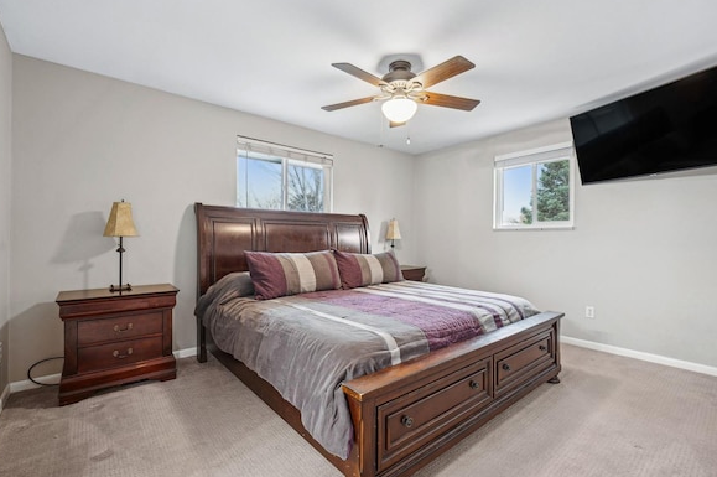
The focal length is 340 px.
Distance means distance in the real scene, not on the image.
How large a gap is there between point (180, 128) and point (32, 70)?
1.04 meters

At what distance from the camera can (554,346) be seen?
269 cm

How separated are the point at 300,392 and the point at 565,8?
2.61 m

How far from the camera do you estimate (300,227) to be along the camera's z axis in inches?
154

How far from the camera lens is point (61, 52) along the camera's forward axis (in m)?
2.56

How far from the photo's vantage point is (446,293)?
3.04m

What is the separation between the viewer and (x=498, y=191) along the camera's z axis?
14.4 feet

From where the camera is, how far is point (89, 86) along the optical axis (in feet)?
9.37

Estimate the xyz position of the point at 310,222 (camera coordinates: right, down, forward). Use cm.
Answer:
(-57, -18, 401)

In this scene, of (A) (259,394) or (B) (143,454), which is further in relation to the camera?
(A) (259,394)

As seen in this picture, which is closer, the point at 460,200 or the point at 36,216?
the point at 36,216

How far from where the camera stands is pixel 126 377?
2518 mm

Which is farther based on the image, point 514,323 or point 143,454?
point 514,323

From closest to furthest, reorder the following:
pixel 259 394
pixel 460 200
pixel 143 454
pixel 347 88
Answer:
pixel 143 454 < pixel 259 394 < pixel 347 88 < pixel 460 200

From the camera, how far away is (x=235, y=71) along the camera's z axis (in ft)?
9.23

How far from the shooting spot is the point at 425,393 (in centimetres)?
168

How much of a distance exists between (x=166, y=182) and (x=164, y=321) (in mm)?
1301

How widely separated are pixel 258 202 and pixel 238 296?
53.6 inches

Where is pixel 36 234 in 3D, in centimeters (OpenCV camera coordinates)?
(-246, -3, 262)

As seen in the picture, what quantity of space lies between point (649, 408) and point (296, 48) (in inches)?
138

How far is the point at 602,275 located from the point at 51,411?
4742mm

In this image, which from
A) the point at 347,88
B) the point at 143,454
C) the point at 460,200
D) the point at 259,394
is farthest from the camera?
the point at 460,200

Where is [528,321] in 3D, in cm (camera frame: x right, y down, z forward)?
(126, 62, 251)
